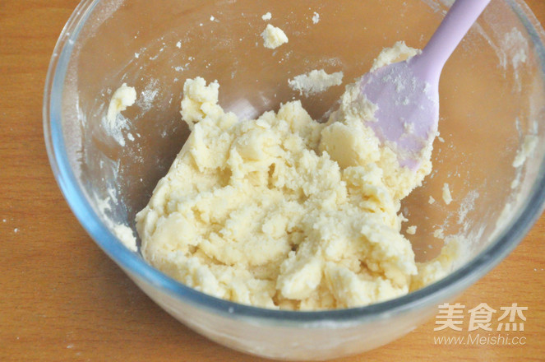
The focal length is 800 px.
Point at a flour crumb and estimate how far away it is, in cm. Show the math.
Location: (315, 81)
Endpoints: (289, 85), (342, 77)
Apparent span = √((342 − 289)² + (85 − 77)²) = 54 px
True span ≈ 2.7 cm
Depth = focal length × true span ÷ apparent span = 800 × 2.7 ÷ 54 = 40.0 cm
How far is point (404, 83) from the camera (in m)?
0.359
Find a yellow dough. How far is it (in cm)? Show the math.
Location: (284, 207)
Endpoints: (156, 187), (454, 247)
Apparent span = √((454 − 156)² + (247 − 187)²) = 304 px
True span ≈ 13.0 cm
Depth = focal length × true span ÷ apparent span = 800 × 13.0 ÷ 304 = 34.2 cm
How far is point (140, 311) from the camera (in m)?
0.346
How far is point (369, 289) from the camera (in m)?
0.306
